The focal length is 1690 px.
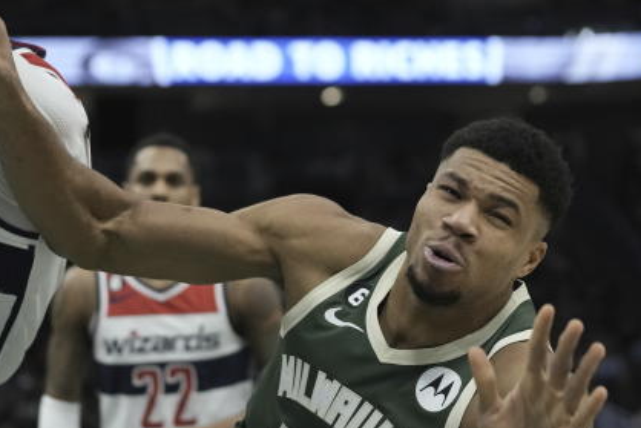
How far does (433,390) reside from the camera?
13.1 feet

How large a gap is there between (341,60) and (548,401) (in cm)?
2422

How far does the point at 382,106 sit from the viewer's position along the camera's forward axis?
32658mm

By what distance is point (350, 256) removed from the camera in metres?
4.27

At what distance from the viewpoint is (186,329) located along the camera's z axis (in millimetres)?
7014

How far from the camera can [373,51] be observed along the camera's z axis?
27734 mm

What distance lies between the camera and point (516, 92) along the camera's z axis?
104ft

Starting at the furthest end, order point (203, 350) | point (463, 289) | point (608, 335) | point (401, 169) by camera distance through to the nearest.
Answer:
point (401, 169)
point (608, 335)
point (203, 350)
point (463, 289)

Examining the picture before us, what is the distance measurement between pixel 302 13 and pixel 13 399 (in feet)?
33.2

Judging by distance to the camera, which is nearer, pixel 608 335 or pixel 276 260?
pixel 276 260

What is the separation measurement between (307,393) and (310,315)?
0.69 feet

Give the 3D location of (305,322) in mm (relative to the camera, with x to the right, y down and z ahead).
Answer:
(-36, 267, 4177)

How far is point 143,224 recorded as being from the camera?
13.2ft

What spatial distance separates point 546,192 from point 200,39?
23082 mm

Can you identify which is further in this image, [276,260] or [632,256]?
[632,256]

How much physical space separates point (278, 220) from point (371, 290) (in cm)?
29

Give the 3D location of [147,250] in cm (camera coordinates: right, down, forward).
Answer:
(-41, 9, 405)

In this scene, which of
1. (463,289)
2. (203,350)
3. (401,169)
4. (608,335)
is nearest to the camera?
(463,289)

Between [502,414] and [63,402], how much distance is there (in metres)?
3.57

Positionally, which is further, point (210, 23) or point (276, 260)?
point (210, 23)

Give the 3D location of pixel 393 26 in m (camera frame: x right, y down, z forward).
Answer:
(1.22, -3.13, 28.08)

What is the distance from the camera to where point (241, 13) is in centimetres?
2768

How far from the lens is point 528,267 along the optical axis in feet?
14.1
